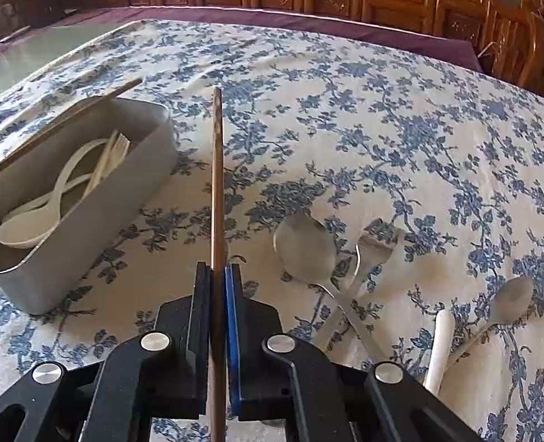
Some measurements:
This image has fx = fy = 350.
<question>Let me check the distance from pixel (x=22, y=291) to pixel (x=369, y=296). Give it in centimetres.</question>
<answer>The distance is about 22.9 cm.</answer>
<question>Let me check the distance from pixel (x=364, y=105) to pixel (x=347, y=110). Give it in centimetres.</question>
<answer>The distance is about 3.0 cm.</answer>
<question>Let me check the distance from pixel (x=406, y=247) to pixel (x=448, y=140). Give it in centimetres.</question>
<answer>The distance is about 18.1 cm.</answer>
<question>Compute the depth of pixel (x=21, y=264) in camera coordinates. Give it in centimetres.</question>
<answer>Roughly 16.5 cm from the viewpoint.</answer>
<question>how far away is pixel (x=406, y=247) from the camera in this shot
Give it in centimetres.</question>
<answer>The camera is 25.6 cm from pixel (x=406, y=247).</answer>
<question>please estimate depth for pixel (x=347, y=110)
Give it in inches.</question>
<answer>Its depth is about 15.4 in.</answer>
